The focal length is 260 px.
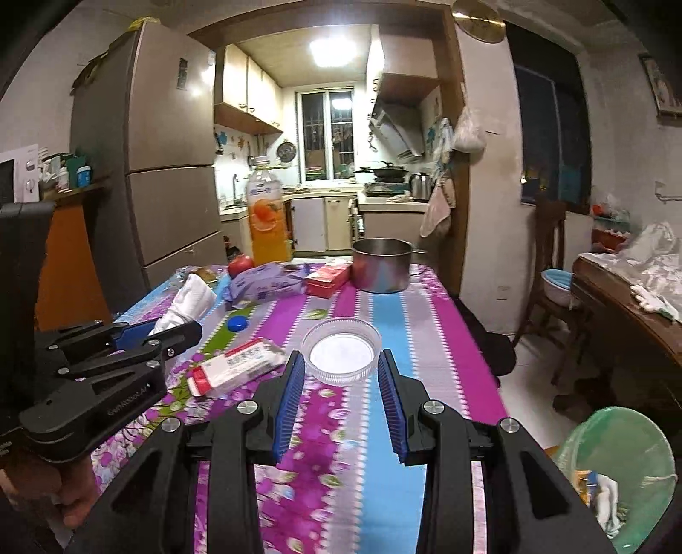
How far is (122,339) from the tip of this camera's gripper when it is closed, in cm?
14.9

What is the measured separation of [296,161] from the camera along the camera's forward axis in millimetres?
3154

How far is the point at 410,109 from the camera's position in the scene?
70.26 inches

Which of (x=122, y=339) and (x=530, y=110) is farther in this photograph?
(x=530, y=110)

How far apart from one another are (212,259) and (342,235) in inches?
81.00

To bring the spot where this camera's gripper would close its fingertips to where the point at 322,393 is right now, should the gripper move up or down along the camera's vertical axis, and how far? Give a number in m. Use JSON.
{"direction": "down", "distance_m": 0.091}

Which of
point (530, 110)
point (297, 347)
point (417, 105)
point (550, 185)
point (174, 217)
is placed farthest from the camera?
point (417, 105)

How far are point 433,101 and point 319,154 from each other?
6.839 feet

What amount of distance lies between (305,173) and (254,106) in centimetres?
144.0

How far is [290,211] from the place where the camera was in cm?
297.3

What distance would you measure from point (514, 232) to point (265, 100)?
266.5 cm

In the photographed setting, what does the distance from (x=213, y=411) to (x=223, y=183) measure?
99.83 inches

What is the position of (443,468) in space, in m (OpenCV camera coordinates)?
(0.026, 0.045, 0.051)

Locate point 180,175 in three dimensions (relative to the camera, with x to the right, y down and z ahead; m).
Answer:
(-0.670, -0.481, 0.867)

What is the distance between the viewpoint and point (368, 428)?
0.26m

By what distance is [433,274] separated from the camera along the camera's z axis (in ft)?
2.12

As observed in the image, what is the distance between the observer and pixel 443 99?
116.7cm

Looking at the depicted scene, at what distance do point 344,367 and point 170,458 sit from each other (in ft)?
0.29

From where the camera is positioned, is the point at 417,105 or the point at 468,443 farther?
the point at 417,105

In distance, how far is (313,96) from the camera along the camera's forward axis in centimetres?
282.9

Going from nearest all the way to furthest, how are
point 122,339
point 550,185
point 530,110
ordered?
point 122,339 → point 530,110 → point 550,185

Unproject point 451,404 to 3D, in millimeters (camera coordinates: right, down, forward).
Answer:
(134, 137, 277)

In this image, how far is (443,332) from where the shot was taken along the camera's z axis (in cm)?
41.6

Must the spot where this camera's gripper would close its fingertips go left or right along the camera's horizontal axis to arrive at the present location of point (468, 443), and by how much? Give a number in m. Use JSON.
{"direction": "right", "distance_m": 0.035}

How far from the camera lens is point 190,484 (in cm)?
5.4

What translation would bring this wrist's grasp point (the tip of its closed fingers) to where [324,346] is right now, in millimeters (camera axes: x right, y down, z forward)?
(-10, -7, 8)
